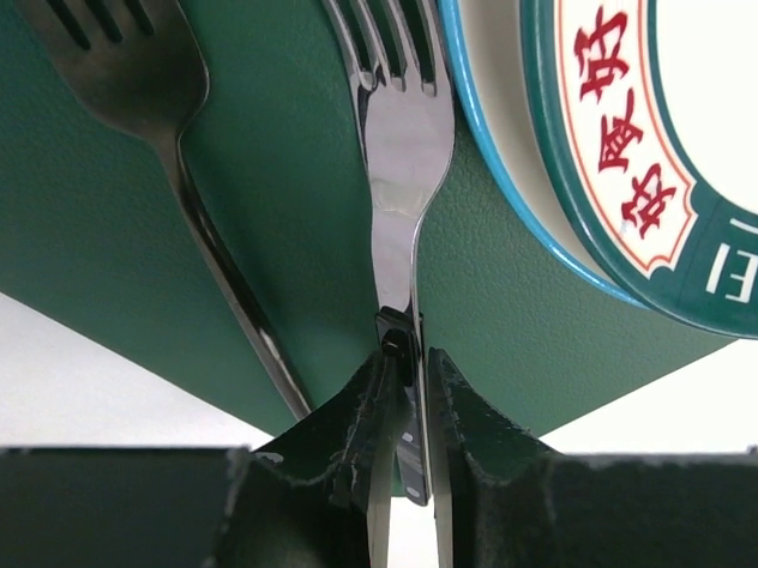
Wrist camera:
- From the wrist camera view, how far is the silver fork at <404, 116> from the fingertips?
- Looks like 6.8 cm.
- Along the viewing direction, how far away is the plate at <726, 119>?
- Somewhere near 11.1 cm.
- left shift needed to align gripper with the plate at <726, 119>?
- No
